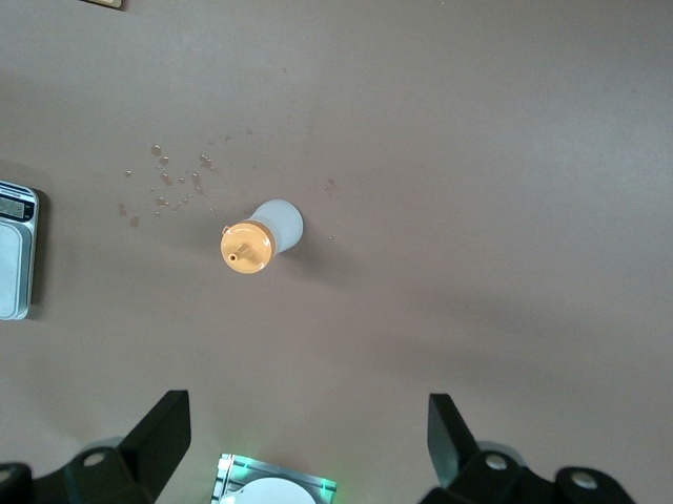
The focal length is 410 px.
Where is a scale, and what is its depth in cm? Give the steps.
Pixel: (19, 204)
Opposite edges: (19, 186), (19, 318)
Span in pixels = 318 - 186 = 132 px
Actual span ≈ 19.4 cm
Distance = focal length * actual span / span in pixels = 410 * 19.4 / 132 = 60.3 cm
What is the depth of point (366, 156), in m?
0.541
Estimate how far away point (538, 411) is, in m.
0.609
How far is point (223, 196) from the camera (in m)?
0.565
